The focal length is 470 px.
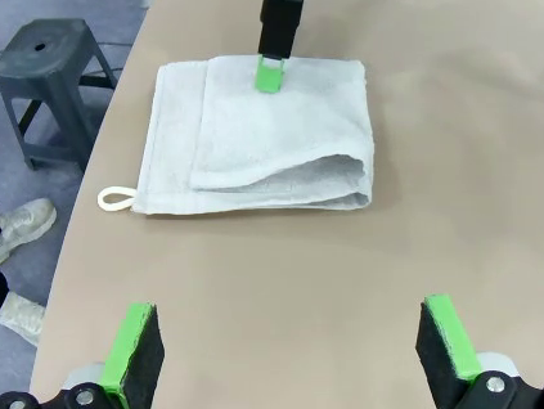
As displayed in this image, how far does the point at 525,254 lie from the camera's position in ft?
1.182

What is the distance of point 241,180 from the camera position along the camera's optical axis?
0.394 meters

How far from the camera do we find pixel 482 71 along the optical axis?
0.480 metres

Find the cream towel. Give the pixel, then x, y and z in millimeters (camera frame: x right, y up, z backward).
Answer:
(266, 144), at (-5, 54, -418)

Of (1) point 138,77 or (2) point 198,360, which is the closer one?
(2) point 198,360

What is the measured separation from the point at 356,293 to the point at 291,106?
195 millimetres

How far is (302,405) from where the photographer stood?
11.89 inches

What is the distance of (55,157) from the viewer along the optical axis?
141.8 centimetres

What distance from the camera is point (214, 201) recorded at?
0.387 m

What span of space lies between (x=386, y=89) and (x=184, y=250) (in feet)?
0.850

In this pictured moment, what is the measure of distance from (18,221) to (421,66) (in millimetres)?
1233

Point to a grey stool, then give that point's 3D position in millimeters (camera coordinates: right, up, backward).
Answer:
(53, 59), at (-610, 394, -1155)

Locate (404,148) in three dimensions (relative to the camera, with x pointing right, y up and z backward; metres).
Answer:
(0.123, 0.051, -0.419)

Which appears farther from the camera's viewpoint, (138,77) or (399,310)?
(138,77)

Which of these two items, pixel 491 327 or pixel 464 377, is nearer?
pixel 464 377

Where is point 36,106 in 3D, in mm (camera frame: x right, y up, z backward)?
(-839, 340, -1491)

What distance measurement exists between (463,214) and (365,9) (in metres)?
0.295

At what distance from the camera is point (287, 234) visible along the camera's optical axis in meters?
0.372

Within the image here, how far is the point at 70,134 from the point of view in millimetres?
1315
